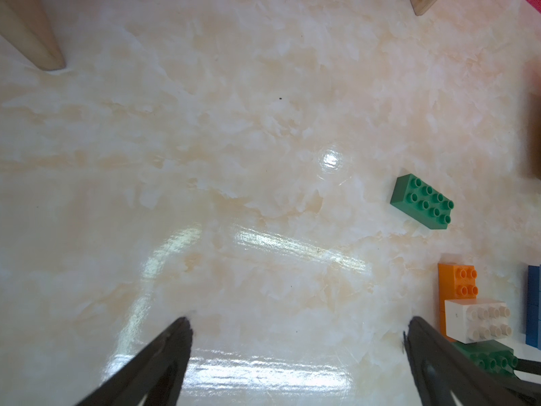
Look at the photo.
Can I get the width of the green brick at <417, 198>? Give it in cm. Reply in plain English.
Close to 3.5 cm.

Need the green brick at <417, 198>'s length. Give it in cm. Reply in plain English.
Best guess, 6.8 cm.

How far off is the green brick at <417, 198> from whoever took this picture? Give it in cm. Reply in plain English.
The green brick at <417, 198> sits about 23.2 cm away.

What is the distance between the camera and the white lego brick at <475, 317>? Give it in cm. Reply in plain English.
22.0 cm from the camera.

